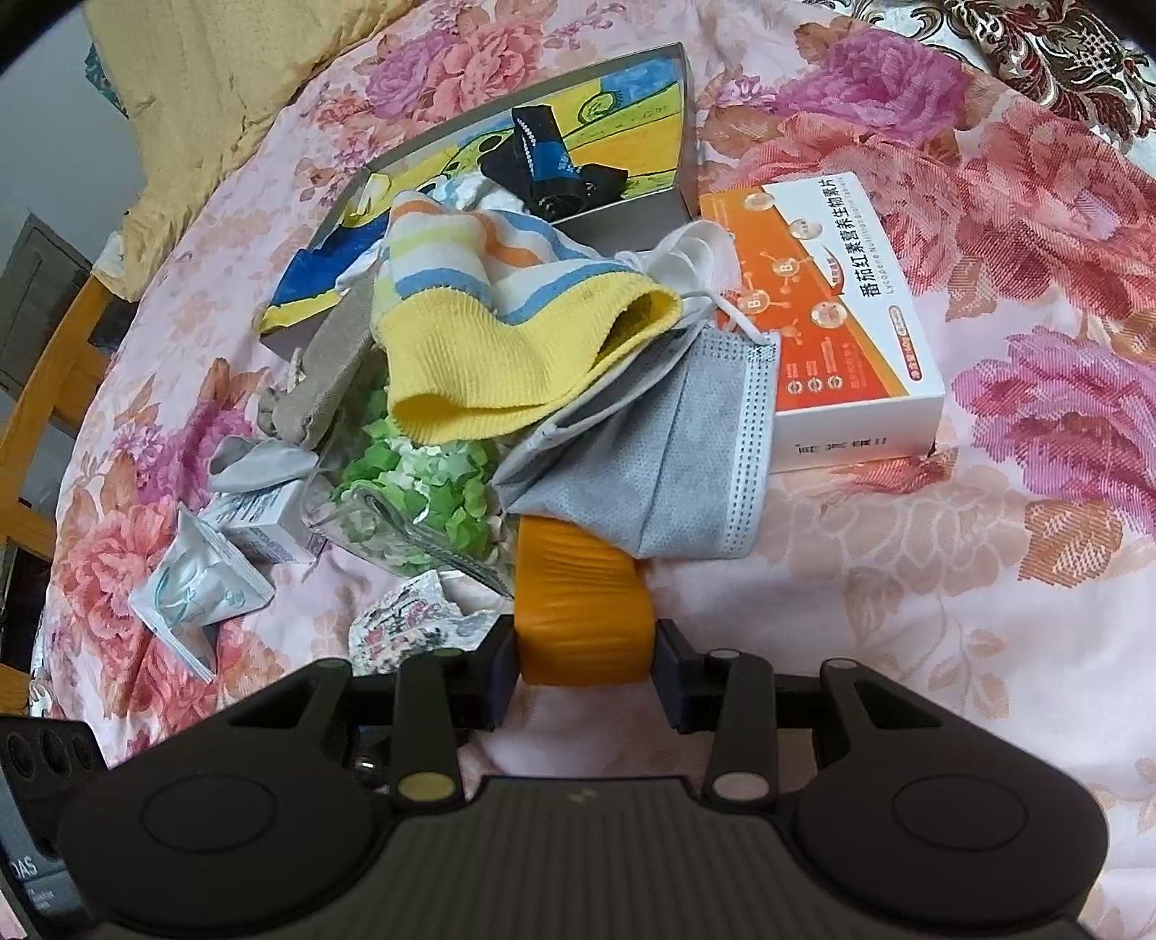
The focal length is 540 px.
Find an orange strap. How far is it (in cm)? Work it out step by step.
Pixel: (581, 600)
Edge pixels: (514, 601), (652, 601)
Span in the image = 652 - 514 = 138 px
True span ~ 3.5 cm
Distance = focal length * true span / span in the image = 540 * 3.5 / 138 = 13.7 cm
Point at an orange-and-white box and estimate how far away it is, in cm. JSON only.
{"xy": [830, 318], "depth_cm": 16.5}
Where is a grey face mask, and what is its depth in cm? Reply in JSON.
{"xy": [654, 471], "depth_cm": 16.4}
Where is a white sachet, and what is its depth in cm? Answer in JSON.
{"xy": [194, 586], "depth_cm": 22.9}
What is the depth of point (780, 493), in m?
0.178
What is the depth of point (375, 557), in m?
0.242
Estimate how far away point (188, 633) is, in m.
0.237
